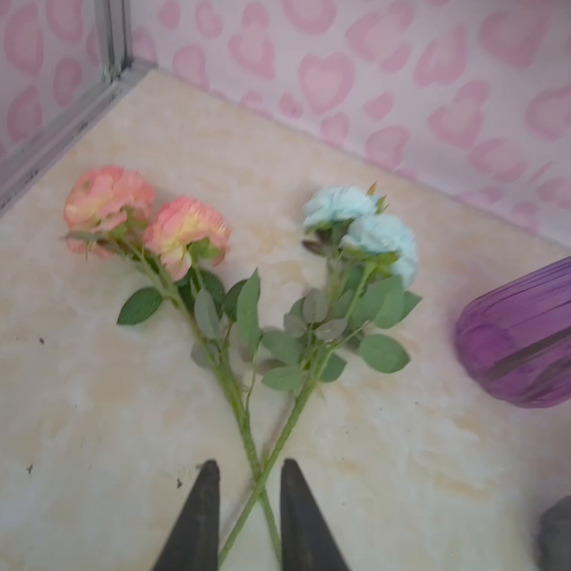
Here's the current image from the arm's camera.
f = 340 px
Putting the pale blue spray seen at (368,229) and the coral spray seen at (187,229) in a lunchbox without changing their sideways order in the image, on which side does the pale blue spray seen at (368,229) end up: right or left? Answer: right
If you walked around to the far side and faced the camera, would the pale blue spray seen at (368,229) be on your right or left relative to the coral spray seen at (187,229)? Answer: left
